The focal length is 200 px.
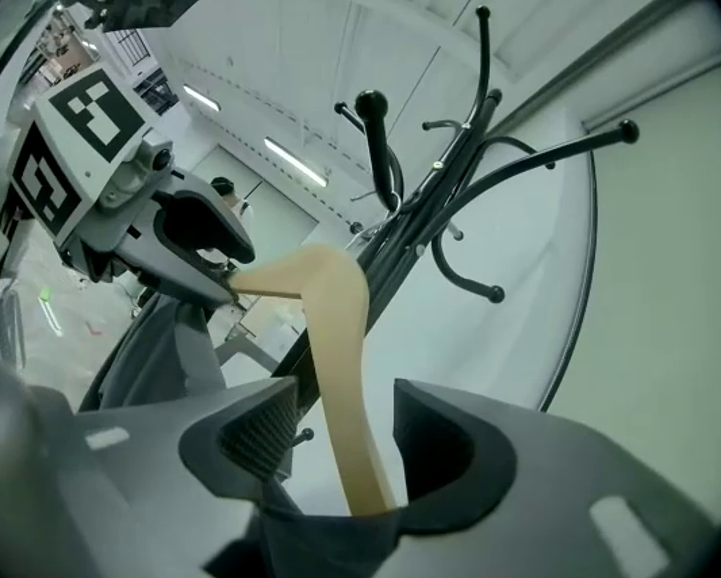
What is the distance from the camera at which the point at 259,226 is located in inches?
177.00

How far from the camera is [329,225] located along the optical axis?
471.9 cm

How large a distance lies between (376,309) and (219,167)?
635.4cm

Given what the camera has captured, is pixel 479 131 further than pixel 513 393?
No

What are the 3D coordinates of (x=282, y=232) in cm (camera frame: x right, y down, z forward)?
(-190.0, -137.8, 462.0)

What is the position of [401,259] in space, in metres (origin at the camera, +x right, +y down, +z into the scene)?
(0.039, -0.028, 0.190)

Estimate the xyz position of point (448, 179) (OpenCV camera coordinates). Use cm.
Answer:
(10.0, -12.2, 20.4)

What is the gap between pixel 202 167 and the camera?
13.253 ft

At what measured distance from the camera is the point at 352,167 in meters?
2.549

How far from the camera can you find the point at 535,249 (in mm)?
383

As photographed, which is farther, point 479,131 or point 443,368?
point 443,368

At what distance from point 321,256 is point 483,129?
305 millimetres

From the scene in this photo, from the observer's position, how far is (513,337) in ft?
1.083

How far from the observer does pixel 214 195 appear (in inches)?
5.87

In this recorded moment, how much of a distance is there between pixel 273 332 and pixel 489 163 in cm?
212.0

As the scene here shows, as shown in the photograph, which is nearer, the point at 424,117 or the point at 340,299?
the point at 340,299

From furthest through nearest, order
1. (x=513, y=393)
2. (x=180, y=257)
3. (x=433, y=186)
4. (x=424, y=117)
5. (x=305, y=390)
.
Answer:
1. (x=424, y=117)
2. (x=513, y=393)
3. (x=433, y=186)
4. (x=305, y=390)
5. (x=180, y=257)

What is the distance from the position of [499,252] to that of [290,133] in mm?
3180

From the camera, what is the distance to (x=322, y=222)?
15.507 ft

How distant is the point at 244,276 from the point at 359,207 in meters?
3.840

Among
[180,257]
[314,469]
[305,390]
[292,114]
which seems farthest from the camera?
[292,114]

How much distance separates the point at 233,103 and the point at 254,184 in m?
2.141

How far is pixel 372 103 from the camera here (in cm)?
9.9
